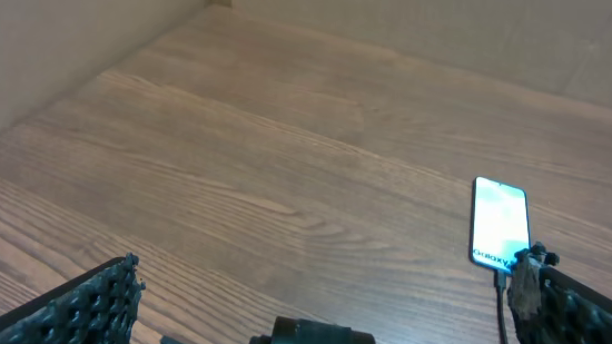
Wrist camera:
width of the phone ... 3 inches.
